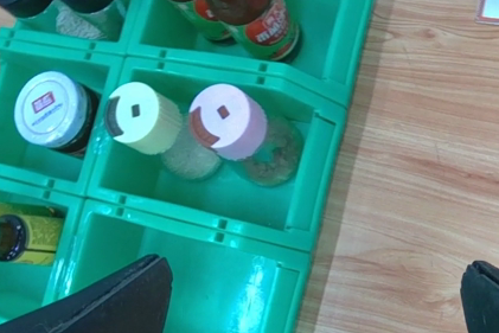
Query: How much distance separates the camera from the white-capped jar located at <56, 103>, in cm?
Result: approximately 40.4 cm
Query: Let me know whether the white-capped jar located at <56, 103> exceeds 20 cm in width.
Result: no
